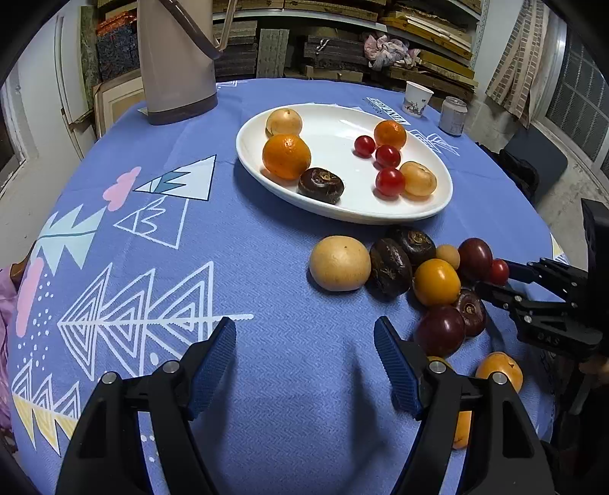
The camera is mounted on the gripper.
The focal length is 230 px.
Point to the can. Not visible? Then just say "can't see it".
Answer:
[453, 116]
Find a paper cup. Give the pixel, then the depth in mm. Not visible? Then just say "can't see it".
Answer:
[417, 98], 420mm
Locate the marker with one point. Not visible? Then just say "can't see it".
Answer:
can't see it
Where in the image can you see a large pale round fruit? Not visible? Then just say "can't see it".
Answer:
[340, 263]
